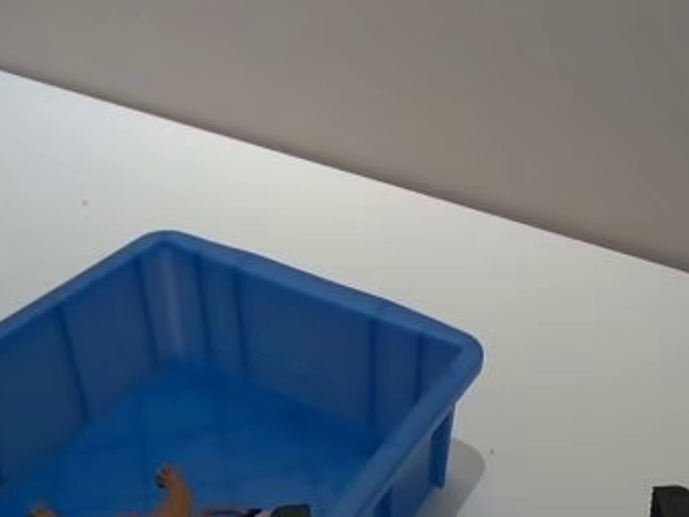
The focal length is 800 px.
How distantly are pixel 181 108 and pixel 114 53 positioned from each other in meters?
0.073

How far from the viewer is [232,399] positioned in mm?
401

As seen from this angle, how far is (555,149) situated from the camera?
531 mm

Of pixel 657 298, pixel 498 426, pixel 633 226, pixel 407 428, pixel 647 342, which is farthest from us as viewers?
pixel 633 226

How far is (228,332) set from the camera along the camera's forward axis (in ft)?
1.327

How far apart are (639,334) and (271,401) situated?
21.7cm

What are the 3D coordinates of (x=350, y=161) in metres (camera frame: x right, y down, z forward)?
(0.006, -0.073, 0.627)

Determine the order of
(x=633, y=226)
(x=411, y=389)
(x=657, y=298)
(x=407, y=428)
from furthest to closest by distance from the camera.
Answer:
(x=633, y=226) > (x=657, y=298) > (x=411, y=389) > (x=407, y=428)

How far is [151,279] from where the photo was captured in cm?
40.1

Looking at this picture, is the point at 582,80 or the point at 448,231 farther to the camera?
the point at 448,231

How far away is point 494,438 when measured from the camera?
0.384 meters

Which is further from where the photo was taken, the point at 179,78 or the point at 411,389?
the point at 179,78

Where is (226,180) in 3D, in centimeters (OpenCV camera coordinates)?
(-8.4, -5.6, 60.7)

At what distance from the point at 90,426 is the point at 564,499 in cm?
22.2

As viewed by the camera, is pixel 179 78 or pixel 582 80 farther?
pixel 179 78

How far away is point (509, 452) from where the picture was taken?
0.376 metres

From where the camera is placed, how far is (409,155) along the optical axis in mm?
597

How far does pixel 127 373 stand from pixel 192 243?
7.1 centimetres

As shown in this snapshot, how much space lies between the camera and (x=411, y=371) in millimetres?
352

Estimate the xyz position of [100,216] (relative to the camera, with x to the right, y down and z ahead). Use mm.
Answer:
(-159, -26, 559)

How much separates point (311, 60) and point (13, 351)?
1.107 feet

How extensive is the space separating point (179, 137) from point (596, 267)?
0.344m

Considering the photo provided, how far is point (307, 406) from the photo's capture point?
0.397 m
